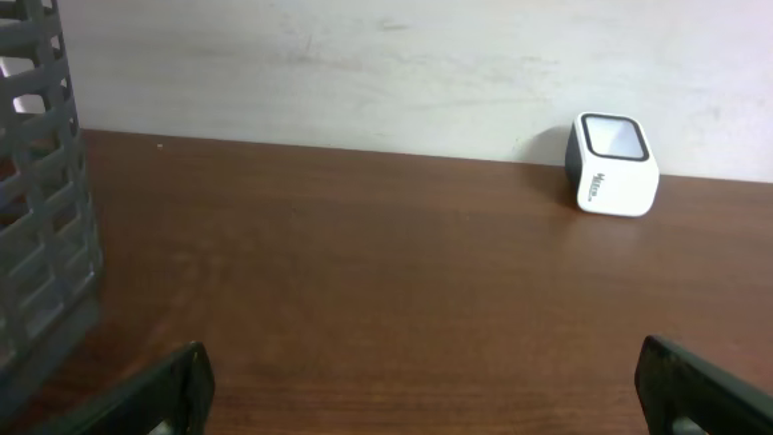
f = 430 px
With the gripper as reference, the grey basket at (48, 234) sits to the left.
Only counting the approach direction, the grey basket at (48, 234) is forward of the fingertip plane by 143 millimeters.
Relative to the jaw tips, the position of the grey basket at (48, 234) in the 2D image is higher.
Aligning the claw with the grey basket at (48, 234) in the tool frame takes 217 millimeters left and 48 millimeters down.
